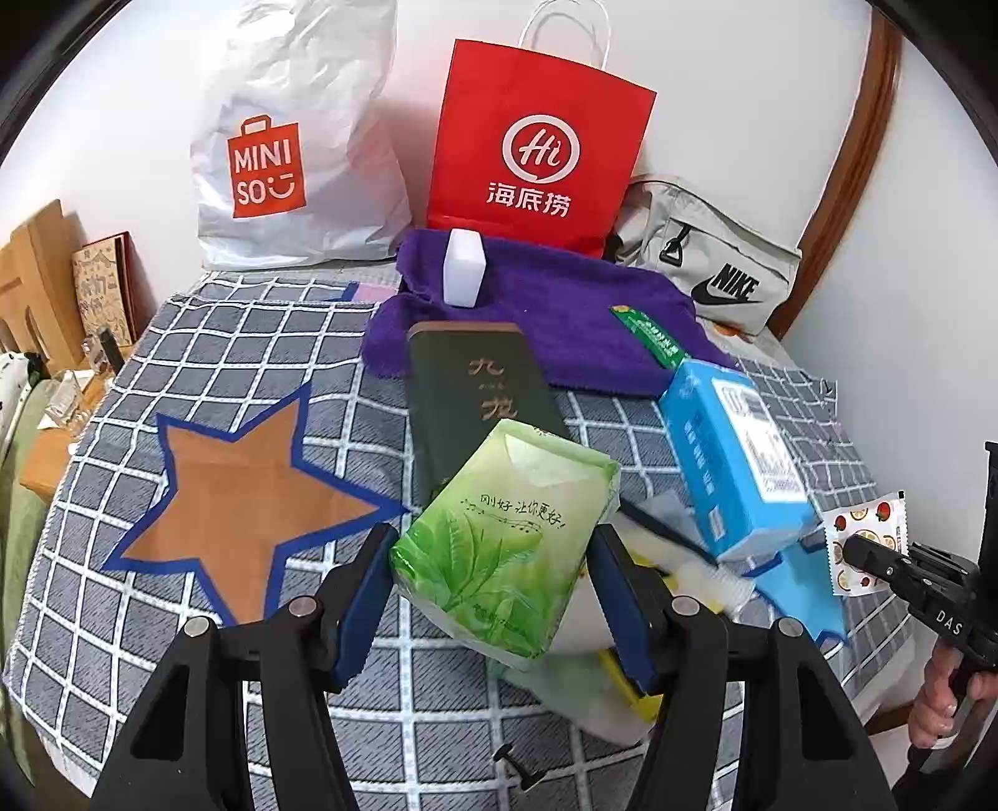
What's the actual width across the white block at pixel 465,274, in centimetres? 3.8 centimetres wide.
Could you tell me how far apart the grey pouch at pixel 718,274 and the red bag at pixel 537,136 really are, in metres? My estimate is 0.305 metres.
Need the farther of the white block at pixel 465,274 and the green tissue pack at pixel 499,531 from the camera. That's the white block.
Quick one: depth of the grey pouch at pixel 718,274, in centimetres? Maybe 43.5 centimetres.
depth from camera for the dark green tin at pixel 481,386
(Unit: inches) Roughly 8.2 inches from the viewpoint.
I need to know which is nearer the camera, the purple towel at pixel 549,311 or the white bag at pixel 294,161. That would be the white bag.
